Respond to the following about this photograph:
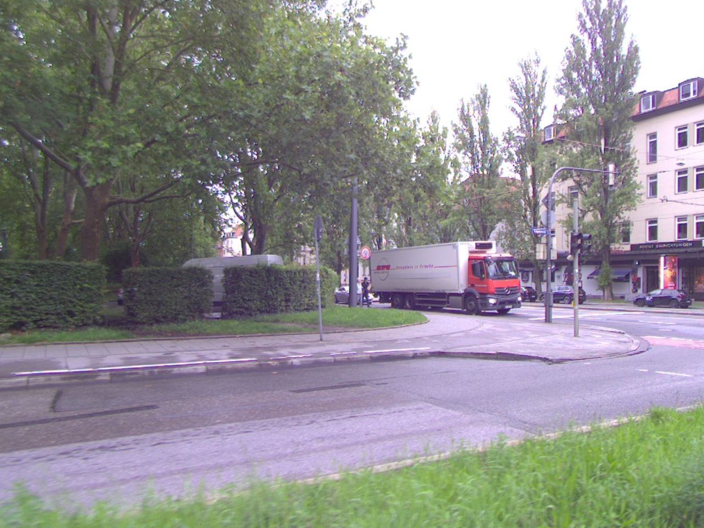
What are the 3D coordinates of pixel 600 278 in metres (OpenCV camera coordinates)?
(23.58, 1.36, 50.68)

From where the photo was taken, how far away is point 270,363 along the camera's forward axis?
32.4 feet

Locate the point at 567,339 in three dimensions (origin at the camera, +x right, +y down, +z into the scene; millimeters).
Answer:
(5438, 1813, 13456)

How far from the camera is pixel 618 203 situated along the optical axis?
5092 cm

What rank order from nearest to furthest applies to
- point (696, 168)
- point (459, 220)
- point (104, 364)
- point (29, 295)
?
point (104, 364) < point (29, 295) < point (696, 168) < point (459, 220)

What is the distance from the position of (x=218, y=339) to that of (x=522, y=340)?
7153 mm

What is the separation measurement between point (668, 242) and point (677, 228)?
3.62m

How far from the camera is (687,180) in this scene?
50.1 meters

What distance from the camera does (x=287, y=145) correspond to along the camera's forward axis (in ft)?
41.0

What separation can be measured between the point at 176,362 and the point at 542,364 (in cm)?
648

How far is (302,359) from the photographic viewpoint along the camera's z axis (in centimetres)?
1022

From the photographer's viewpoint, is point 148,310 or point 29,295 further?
point 148,310

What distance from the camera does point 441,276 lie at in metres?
29.3

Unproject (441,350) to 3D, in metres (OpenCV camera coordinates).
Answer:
(1.97, 1.81, 11.75)

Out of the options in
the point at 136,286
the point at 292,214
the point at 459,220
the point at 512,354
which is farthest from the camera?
the point at 459,220

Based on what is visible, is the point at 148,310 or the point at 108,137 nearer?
the point at 108,137

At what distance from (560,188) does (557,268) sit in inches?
358

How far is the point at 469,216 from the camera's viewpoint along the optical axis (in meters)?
66.7

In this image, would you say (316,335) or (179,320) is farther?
(179,320)

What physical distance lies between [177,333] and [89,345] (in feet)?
7.26

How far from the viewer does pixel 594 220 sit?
49.4 metres

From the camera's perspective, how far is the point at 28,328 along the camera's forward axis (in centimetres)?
1224

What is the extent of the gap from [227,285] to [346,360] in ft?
28.0
